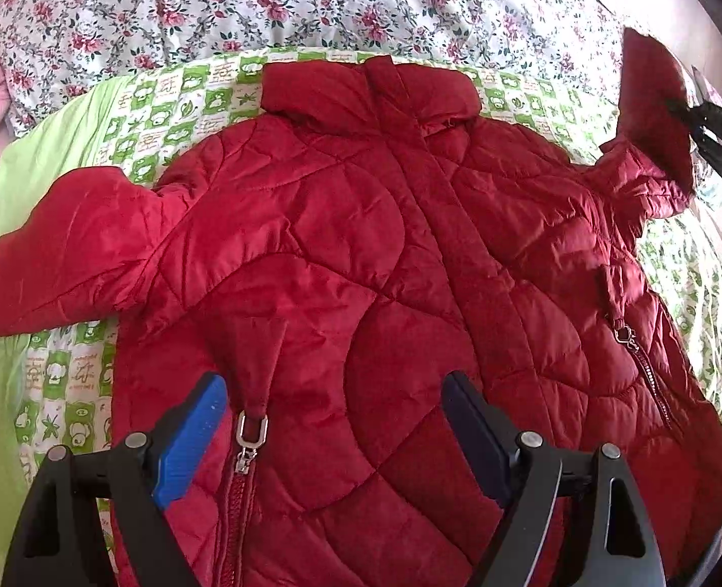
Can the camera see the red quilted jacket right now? Yes
